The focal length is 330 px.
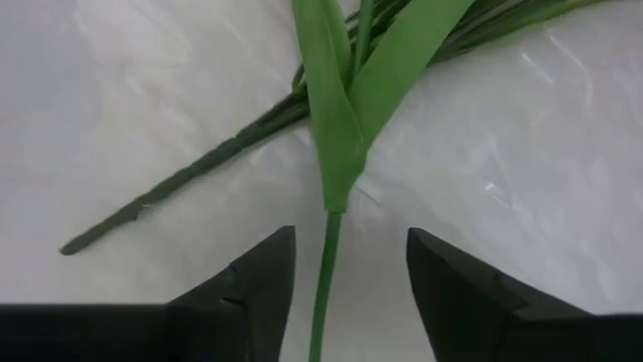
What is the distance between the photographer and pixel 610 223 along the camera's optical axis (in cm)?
12.6

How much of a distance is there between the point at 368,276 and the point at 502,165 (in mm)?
67

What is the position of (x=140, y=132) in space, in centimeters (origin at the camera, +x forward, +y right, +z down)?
(11.8, -6.7, -1.8)

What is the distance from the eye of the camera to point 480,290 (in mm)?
65

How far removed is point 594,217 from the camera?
12.6 centimetres

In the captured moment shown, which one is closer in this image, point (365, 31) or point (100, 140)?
point (365, 31)

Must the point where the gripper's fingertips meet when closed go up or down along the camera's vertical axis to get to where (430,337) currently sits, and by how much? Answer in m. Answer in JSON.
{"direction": "down", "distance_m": 0.023}

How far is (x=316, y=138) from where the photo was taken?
97mm

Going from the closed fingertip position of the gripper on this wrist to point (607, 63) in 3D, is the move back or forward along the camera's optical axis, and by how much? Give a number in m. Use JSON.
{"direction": "forward", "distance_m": 0.020}

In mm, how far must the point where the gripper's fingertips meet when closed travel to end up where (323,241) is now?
15

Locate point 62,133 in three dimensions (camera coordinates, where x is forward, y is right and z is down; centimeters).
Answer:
(11.6, -9.4, -1.8)

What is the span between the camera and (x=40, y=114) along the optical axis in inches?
4.56

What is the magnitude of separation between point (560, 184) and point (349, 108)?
0.309 ft

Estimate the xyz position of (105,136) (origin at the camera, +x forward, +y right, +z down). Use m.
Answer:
(0.117, -0.079, -0.017)

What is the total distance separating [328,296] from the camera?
0.389 feet

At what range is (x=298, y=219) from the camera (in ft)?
0.392

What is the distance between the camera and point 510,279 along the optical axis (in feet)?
0.231

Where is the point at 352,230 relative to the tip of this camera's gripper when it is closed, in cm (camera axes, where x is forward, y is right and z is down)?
(1.1, 0.0, -0.1)

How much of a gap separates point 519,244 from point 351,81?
9.0 cm

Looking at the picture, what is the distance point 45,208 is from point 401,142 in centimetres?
13.1

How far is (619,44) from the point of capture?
13.0 centimetres

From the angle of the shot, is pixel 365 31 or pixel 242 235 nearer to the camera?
pixel 365 31

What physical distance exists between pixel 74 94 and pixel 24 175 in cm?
3.4

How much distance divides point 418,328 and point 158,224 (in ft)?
0.336
